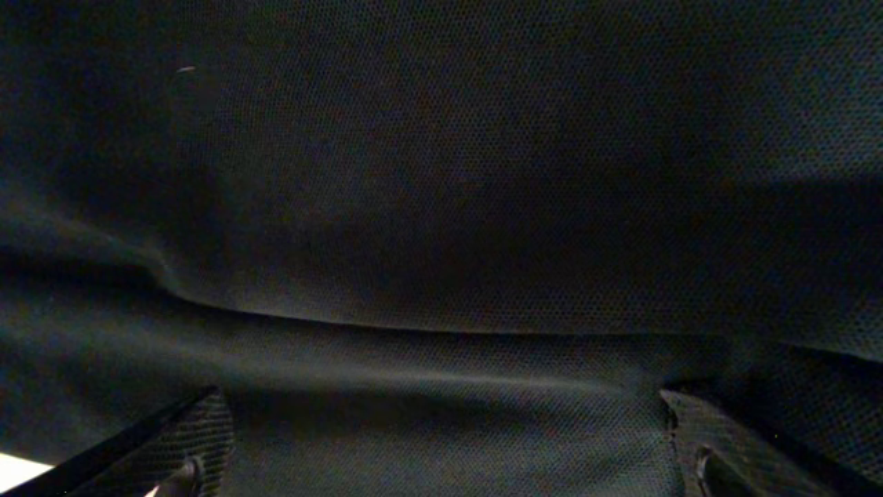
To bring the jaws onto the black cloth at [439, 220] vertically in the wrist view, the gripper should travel 1.4in up.
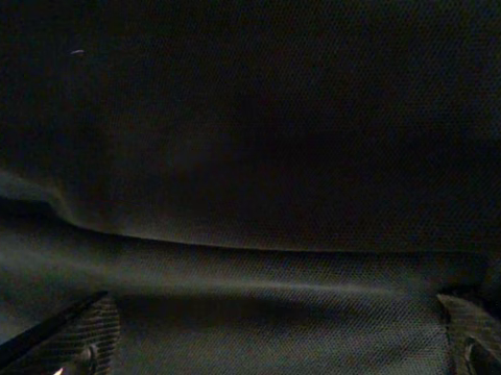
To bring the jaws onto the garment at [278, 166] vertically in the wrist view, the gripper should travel 1.4in up.
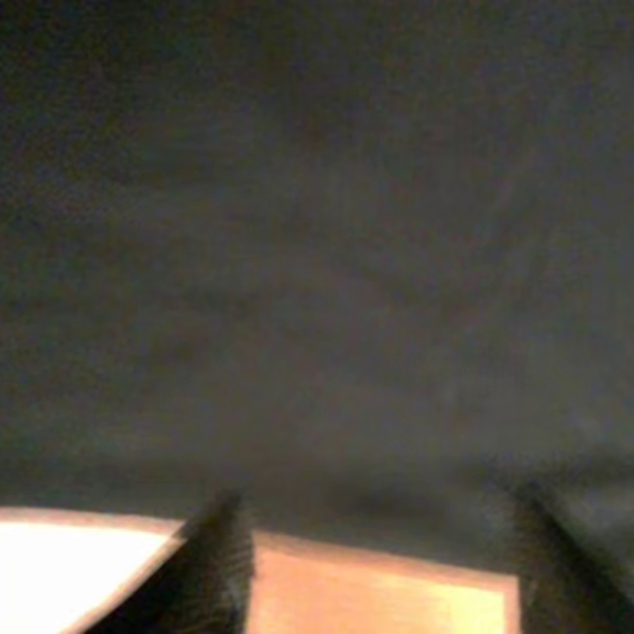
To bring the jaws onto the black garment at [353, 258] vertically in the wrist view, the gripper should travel 0.6in up.
